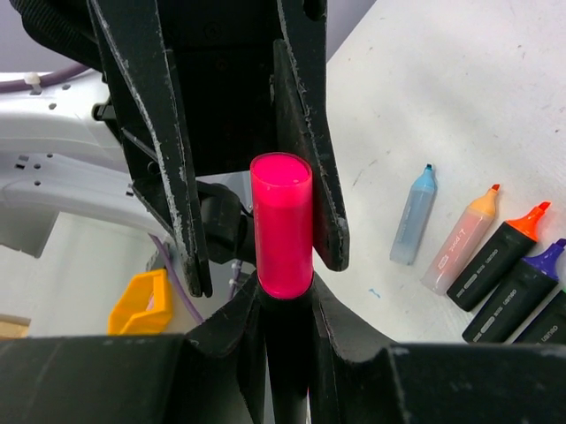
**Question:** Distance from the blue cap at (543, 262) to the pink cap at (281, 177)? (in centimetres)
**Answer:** 23.6 centimetres

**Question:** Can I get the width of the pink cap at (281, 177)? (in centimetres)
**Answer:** 1.4 centimetres

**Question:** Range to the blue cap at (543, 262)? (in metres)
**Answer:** 0.235 metres

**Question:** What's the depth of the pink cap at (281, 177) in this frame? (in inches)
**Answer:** 3.2 inches

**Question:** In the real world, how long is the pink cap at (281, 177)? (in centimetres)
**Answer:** 3.9 centimetres

